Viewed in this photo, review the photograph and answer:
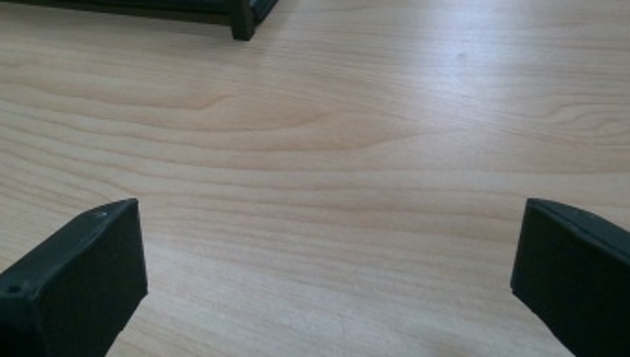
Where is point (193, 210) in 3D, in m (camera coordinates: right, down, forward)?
(-0.048, 0.012, 0.157)

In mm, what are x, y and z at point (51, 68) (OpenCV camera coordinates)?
(-151, -63, 226)

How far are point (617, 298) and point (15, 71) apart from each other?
0.284 metres

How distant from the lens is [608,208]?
0.149m

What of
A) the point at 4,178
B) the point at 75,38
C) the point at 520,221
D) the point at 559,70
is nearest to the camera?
the point at 520,221

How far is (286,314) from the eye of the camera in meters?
0.129

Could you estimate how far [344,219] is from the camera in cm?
15.1

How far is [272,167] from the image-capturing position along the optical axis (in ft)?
0.554

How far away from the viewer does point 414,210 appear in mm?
152

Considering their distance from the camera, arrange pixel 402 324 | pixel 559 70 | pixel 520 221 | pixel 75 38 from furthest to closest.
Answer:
1. pixel 75 38
2. pixel 559 70
3. pixel 520 221
4. pixel 402 324

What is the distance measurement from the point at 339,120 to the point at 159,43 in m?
0.124

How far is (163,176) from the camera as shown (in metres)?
0.169

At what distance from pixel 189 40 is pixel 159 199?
116mm

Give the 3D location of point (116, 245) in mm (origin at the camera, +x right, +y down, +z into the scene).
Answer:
(-39, 13, 78)

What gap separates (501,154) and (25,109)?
0.230m

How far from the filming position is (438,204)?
153 mm

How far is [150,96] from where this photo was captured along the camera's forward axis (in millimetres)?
204

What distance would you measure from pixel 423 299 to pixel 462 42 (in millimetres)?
147

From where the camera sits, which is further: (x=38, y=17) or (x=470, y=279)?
(x=38, y=17)

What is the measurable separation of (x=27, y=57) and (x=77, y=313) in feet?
0.773

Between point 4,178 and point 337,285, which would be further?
point 4,178

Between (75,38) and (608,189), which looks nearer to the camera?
(608,189)

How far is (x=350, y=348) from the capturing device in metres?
0.122
